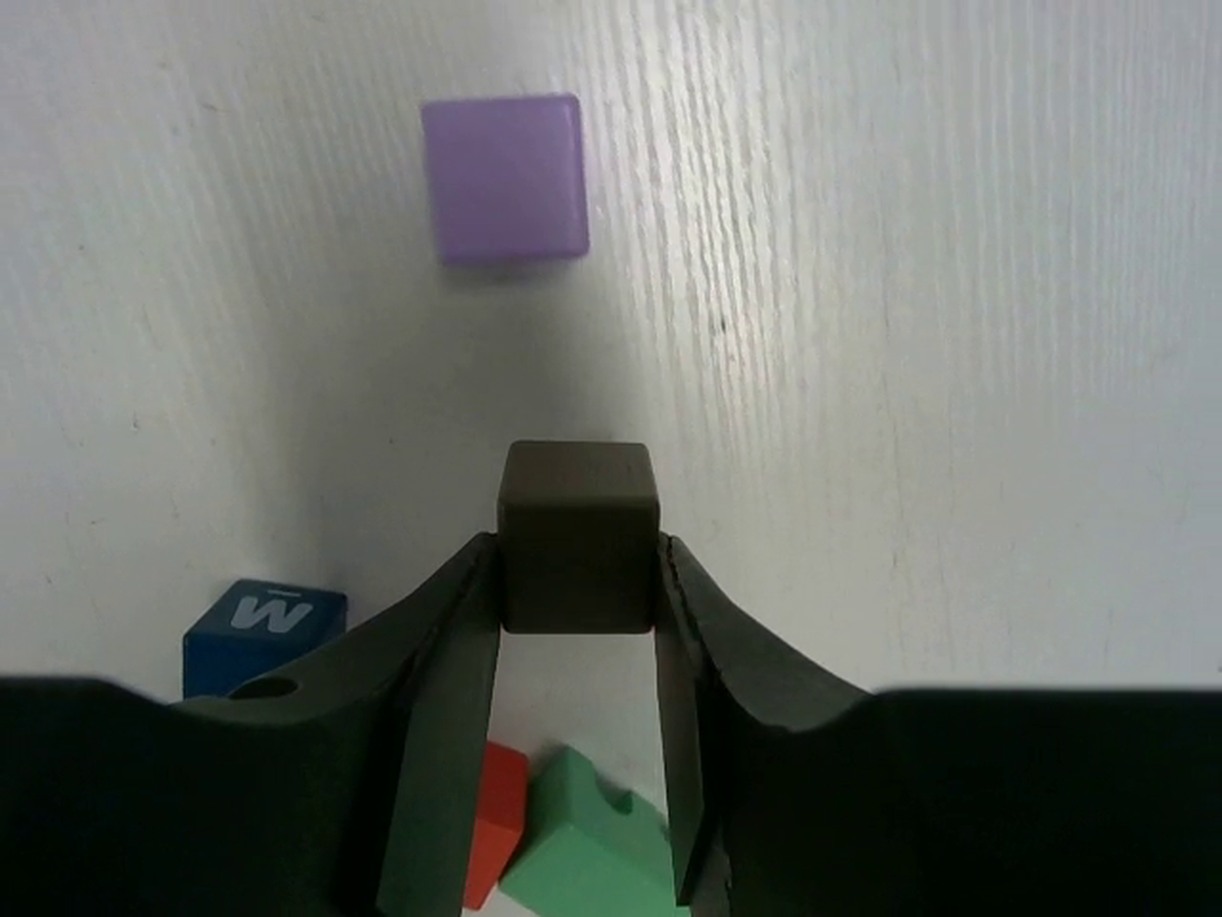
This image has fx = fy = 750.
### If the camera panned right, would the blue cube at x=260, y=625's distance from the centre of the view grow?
Yes

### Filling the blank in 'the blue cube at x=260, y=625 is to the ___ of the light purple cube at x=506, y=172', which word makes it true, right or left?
Left

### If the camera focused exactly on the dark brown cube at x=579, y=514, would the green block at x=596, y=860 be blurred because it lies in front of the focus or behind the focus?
Behind the focus

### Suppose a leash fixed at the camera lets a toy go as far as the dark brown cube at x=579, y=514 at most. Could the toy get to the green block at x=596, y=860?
No

